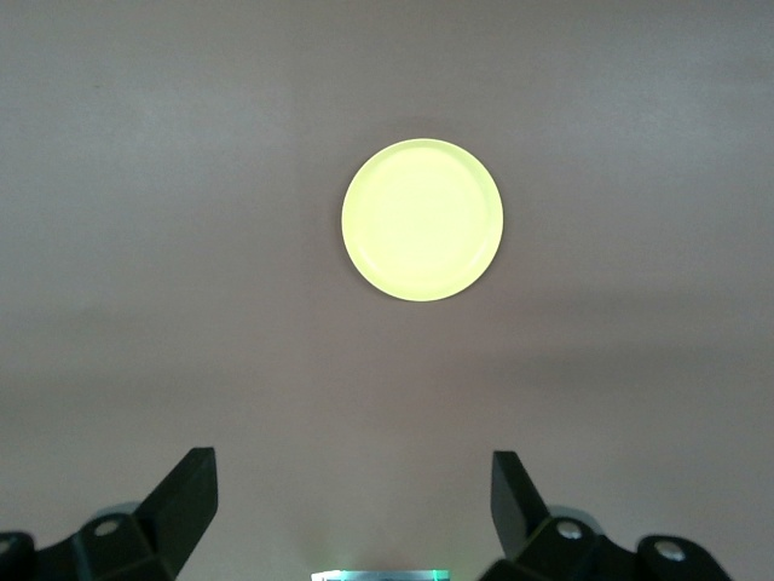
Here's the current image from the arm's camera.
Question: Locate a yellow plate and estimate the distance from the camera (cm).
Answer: (422, 220), 54 cm

